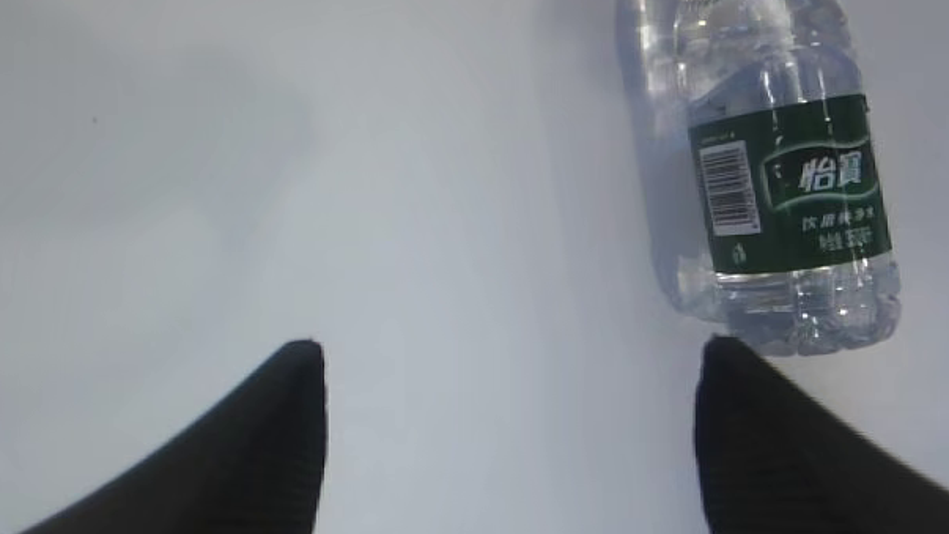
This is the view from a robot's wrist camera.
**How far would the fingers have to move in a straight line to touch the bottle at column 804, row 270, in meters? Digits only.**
0.164

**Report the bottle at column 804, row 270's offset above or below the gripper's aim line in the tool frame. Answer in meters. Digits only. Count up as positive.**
-0.042

